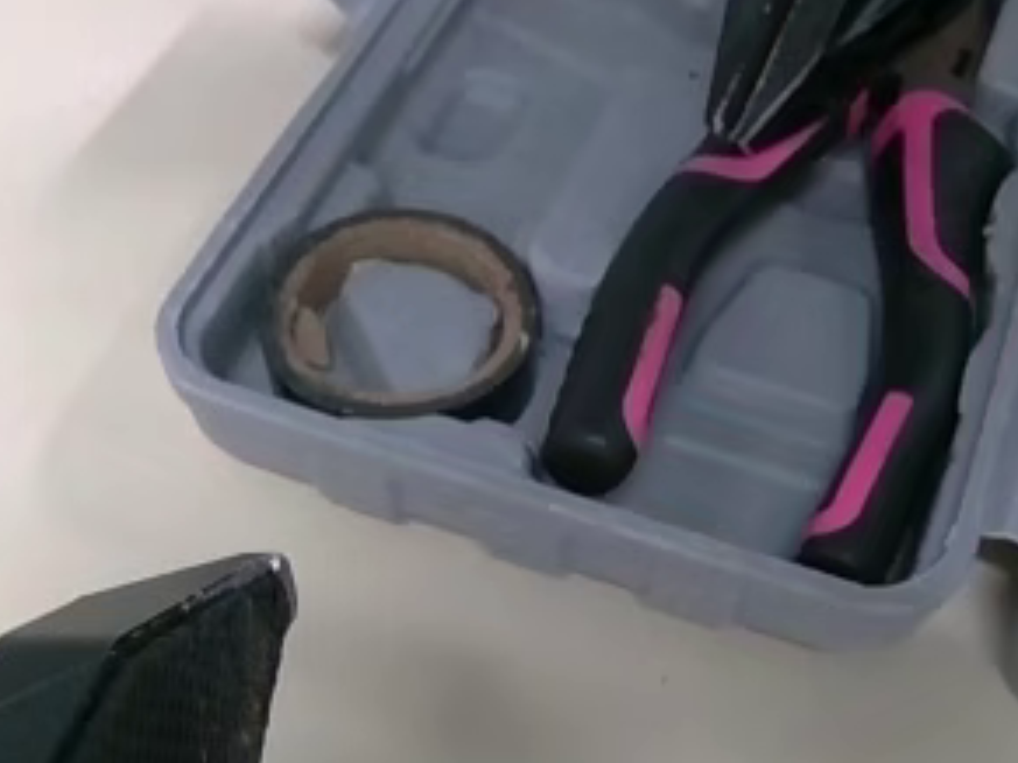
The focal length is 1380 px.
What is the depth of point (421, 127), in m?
0.24
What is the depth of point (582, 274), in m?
0.22
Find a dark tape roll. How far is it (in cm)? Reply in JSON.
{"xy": [442, 243], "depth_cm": 21.9}
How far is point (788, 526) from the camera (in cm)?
20.2
